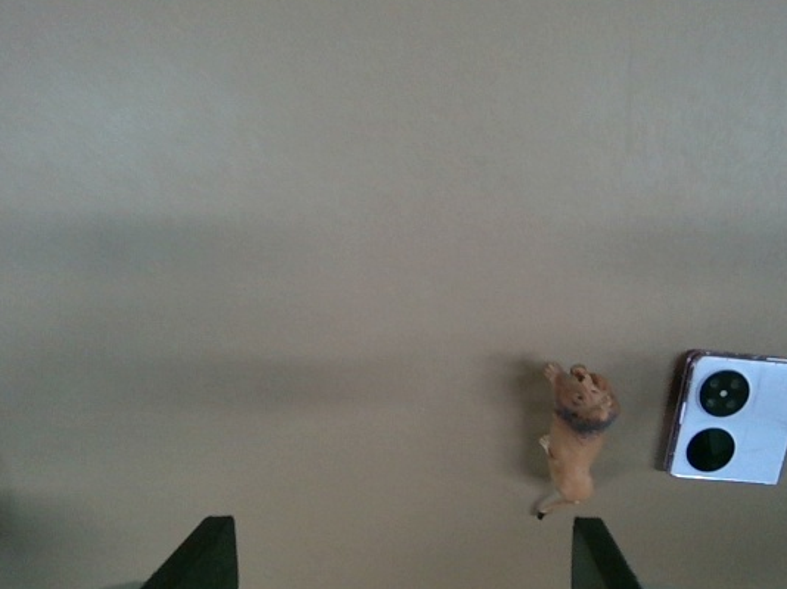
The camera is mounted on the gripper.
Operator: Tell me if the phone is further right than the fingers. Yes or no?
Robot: yes
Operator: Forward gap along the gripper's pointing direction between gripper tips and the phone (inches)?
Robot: 7.7 in
